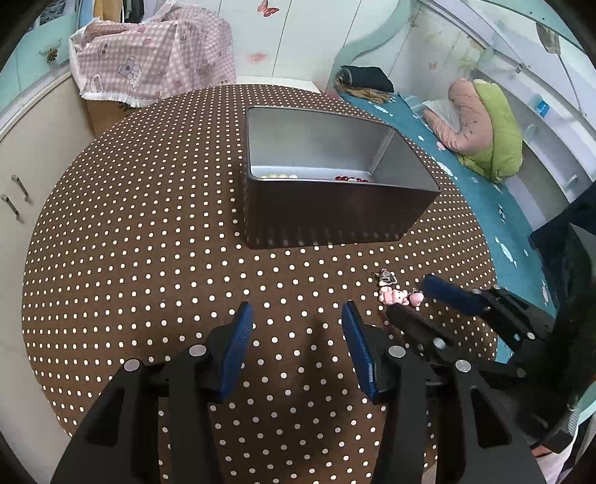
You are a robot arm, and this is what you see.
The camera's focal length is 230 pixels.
What's the distance from my viewpoint to the surface at [249, 209] (centimeters)?

around 13.8 centimeters

Using depth, how far is the dark metal tin @ [336, 219] from the surface at [400, 84] (centimeters)? If something is missing from the image, reply "not visible".

around 182.9 centimeters

When you look at this picture and think about how far things are from the camera, which would you say is nearer, the surface at [154, 380] or the dotted brown round table @ [148, 223]? If something is missing from the image, reply "not visible".

the surface at [154, 380]

How far is the surface at [194, 95] from the surface at [294, 143] (centimeters)?

around 25.0 centimeters

